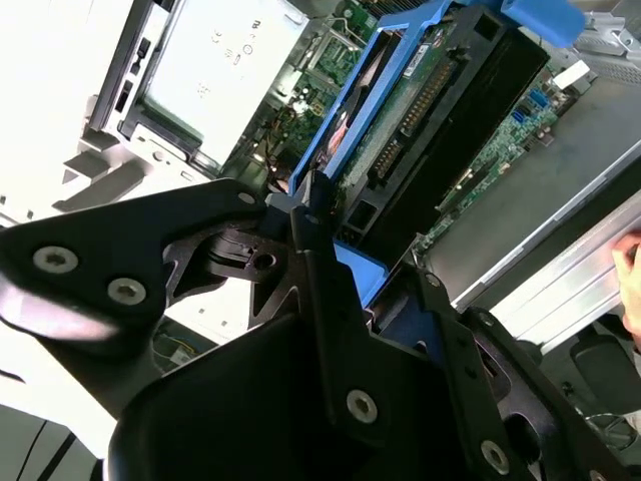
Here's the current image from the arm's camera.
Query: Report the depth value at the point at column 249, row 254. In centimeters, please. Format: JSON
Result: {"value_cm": 11.1}
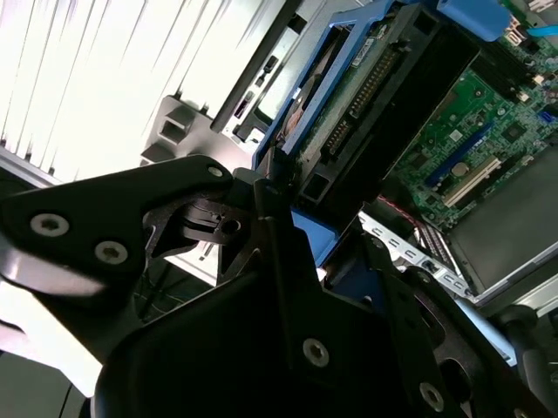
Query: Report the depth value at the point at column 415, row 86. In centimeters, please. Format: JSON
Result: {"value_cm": 11.4}
